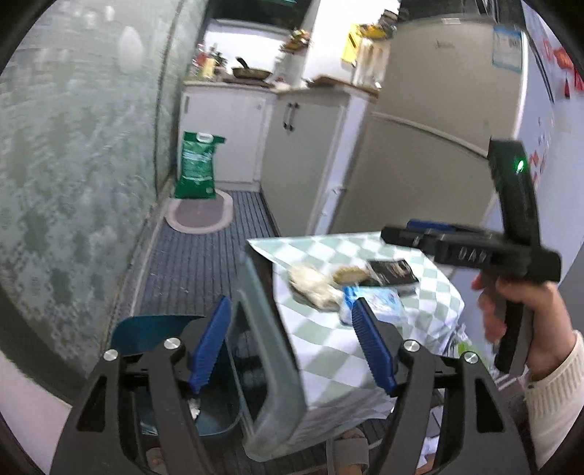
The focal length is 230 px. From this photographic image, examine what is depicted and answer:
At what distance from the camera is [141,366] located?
6.4 centimetres

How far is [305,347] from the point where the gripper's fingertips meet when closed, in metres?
0.082

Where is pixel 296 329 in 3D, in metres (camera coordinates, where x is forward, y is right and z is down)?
(0.200, 0.007, 0.082)

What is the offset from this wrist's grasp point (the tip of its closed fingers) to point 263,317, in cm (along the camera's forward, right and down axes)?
(12.8, -3.1, 5.6)

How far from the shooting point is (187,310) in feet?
2.249

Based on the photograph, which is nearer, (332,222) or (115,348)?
(115,348)

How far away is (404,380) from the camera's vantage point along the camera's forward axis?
0.063 meters

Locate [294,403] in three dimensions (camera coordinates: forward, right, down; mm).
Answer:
(178, 5, 158)

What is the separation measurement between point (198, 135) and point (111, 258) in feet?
3.336

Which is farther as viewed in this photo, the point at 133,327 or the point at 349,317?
the point at 133,327

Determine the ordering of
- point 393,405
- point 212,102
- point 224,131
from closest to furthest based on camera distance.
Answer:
1. point 393,405
2. point 212,102
3. point 224,131

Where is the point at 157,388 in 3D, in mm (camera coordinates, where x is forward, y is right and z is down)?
(53, -44, 48)

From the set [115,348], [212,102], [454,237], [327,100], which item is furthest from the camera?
[212,102]

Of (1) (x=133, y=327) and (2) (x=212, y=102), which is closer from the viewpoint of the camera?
(1) (x=133, y=327)

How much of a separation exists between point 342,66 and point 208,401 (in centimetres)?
184.2

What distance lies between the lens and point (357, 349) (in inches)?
7.65

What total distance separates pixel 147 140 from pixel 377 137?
814 millimetres

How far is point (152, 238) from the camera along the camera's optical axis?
848 millimetres

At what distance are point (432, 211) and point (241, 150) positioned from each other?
1287mm

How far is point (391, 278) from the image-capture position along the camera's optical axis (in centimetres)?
27.8

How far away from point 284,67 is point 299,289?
1.908 m

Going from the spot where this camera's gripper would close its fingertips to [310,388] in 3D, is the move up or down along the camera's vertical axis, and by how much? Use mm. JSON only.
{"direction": "down", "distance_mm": 92}

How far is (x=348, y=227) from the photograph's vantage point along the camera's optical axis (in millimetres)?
660

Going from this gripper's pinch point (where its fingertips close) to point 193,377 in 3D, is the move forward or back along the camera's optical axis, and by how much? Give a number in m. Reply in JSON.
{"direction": "back", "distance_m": 0.065}

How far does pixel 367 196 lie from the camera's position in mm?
562

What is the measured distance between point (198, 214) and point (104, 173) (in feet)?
2.569

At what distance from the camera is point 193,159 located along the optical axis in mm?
1215
